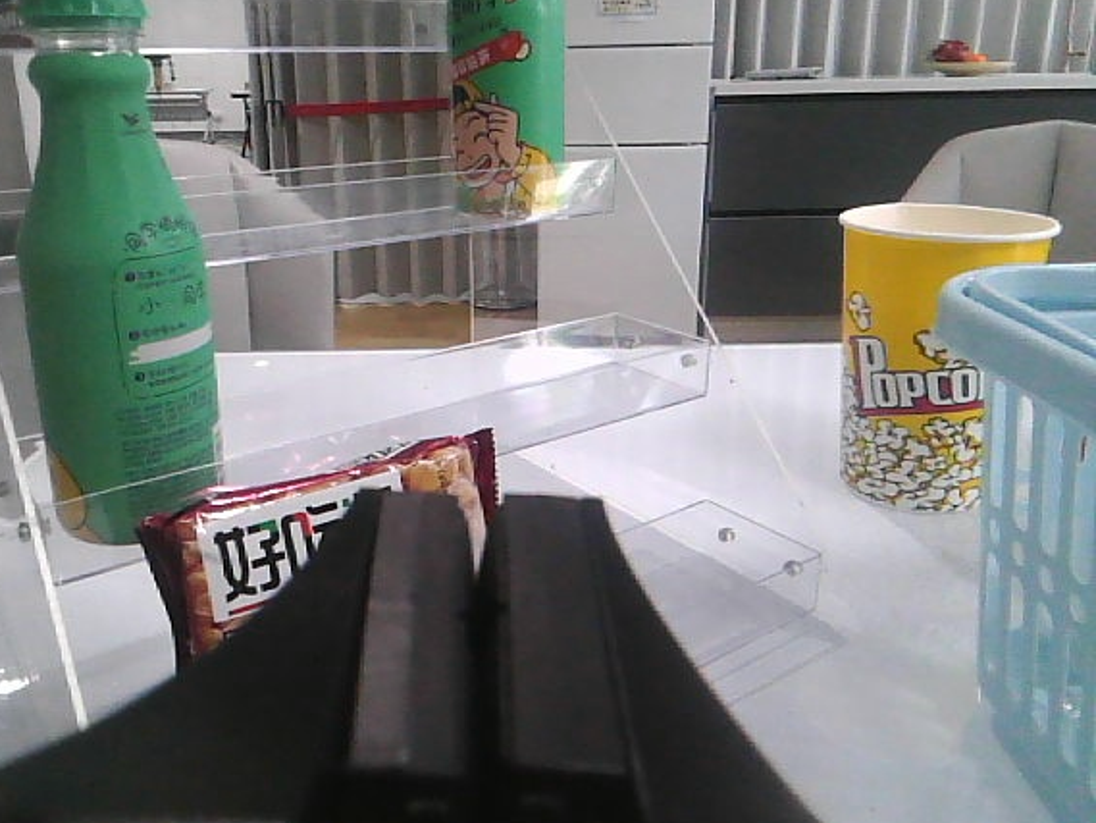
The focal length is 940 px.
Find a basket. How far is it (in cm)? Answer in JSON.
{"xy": [1021, 322], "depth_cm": 32.4}
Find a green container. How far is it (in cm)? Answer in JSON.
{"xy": [108, 243], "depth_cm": 33.2}
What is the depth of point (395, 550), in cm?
10.0
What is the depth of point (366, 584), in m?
0.093
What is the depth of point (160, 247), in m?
0.340
